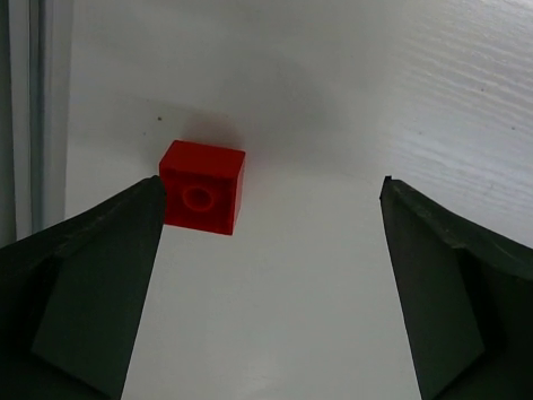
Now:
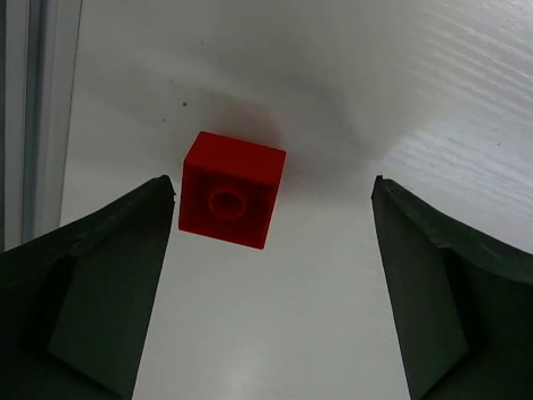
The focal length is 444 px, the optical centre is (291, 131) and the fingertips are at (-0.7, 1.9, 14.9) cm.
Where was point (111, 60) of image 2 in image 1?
[97, 86]
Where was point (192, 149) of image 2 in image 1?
[166, 155]
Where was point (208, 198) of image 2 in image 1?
[182, 194]
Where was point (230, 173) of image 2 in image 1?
[198, 171]
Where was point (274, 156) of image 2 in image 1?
[237, 156]
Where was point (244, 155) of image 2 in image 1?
[211, 157]
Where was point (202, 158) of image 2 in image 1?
[175, 162]
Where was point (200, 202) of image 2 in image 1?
[177, 198]
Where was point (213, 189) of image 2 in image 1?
[186, 186]
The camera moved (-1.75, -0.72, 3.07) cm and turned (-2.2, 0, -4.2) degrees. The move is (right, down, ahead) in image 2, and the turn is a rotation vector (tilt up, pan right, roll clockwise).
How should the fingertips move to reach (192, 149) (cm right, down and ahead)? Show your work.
Same point in image 1: (166, 155)
Lens distortion: small
Corrected for the turn = (166, 155) rotated by (2.2, 0, 4.2) degrees = (165, 129)
Disparity in x = 165 - 192 = -27 px
Pixels from centre = 165 - 291 = -126 px
Depth = (focal length × move right - pixels from centre × move ahead) / disparity = (444 × (-1.75) - (-126) × 3.07) / (-27) = (-777 - (-386.82)) / (-27) = -390.18 / (-27) = 14.5 cm
Right of the camera = (x - centre x) × depth / focal length = (192 - 291) × 14.5 / 444 = -3.2 cm
Down from the camera = (y - centre y) × depth / focal length = (149 - 131) × 14.5 / 444 = 0.6 cm
Offset = (right, down, depth) - fingertips = (-3.2, 0.6, 14.5) - (-0.7, 1.9, 14.9) = (-2.5, -1.3, -0.4) cm
Is that point where the fingertips would close? maybe
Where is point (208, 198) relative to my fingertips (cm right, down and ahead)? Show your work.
Same point in image 1: (182, 194)
Lens distortion: small
Corrected for the turn = (182, 194) rotated by (2.2, 0, 4.2) degrees = (179, 169)
Disparity in x = 179 - 208 = -29 px
Pixels from centre = 179 - 291 = -112 px
Depth = (focal length × move right - pixels from centre × move ahead) / disparity = (444 × (-1.75) - (-112) × 3.07) / (-29) = (-777 - (-343.84)) / (-29) = -433.16 / (-29) = 14.9 cm
Right of the camera = (x - centre x) × depth / focal length = (208 - 291) × 14.9 / 444 = -2.8 cm
Down from the camera = (y - centre y) × depth / focal length = (198 - 131) × 14.9 / 444 = 2.2 cm
Offset = (right, down, depth) - fingertips = (-2.8, 2.2, 14.9) - (-0.7, 1.9, 14.9) = (-2.1, 0.3, 0.0) cm
Is that point where the fingertips would close? maybe
